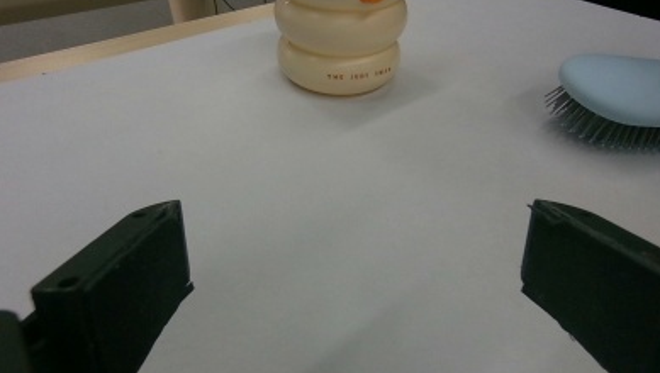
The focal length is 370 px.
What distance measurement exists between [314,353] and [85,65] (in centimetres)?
32.8

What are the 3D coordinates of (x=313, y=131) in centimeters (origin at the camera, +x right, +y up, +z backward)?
(-1.3, 4.1, -27.2)

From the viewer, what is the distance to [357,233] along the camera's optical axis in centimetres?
20.6

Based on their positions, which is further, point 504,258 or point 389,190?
point 389,190

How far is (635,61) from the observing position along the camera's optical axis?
0.903 feet

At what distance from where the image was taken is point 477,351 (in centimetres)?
16.1

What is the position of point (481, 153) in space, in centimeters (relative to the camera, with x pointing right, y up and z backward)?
(10.6, 2.3, -26.1)

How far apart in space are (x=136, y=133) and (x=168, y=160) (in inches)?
1.67

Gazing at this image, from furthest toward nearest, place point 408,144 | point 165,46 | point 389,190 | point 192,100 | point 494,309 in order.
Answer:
1. point 165,46
2. point 192,100
3. point 408,144
4. point 389,190
5. point 494,309

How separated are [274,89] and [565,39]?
0.329 metres

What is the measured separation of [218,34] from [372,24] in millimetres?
193

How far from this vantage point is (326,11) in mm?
259

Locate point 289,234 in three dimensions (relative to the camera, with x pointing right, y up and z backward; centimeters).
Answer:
(-2.3, -2.7, -20.4)

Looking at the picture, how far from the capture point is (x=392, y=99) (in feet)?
1.007

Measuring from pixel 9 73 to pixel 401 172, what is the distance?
0.373 metres

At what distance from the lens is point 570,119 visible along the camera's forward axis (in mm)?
283

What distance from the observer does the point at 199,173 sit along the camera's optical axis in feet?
0.771

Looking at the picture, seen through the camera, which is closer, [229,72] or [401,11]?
[401,11]

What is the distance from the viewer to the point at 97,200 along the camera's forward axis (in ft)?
0.705

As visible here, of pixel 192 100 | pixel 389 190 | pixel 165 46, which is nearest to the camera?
pixel 389 190

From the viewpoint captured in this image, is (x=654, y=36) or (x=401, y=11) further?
(x=654, y=36)

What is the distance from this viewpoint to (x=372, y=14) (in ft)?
0.863

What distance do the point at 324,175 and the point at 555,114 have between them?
20.1 centimetres
